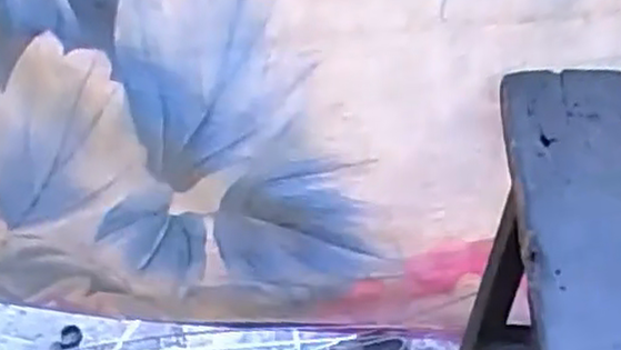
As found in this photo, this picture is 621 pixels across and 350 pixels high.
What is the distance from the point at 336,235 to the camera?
917mm

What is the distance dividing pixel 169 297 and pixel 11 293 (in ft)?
0.580

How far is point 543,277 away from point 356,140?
27.0 centimetres

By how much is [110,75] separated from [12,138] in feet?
0.355

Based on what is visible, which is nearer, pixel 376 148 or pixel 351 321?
pixel 376 148

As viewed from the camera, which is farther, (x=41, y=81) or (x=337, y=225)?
(x=337, y=225)

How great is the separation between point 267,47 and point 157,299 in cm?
38.0

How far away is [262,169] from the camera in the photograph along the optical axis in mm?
825

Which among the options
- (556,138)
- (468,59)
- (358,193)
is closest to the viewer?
(556,138)

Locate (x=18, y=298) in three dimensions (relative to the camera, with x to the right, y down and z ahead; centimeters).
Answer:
(-32.9, 13.9, 91.9)

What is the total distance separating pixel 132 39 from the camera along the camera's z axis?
0.687m

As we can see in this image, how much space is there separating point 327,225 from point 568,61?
0.309 m

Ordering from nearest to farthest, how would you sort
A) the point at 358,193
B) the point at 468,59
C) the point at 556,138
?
1. the point at 556,138
2. the point at 468,59
3. the point at 358,193

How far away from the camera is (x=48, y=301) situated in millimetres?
935

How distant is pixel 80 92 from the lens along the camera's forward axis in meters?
0.750

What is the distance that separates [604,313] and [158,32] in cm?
41.2

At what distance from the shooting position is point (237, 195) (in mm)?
851

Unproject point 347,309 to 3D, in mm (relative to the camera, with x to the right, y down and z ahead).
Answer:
(46, 166, 1007)

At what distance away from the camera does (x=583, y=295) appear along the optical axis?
58.0cm

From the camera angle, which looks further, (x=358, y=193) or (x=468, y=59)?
(x=358, y=193)

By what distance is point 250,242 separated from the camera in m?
0.893

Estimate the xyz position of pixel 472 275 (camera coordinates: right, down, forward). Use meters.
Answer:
(0.201, 0.123, 1.003)

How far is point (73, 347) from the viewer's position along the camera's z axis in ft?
3.427
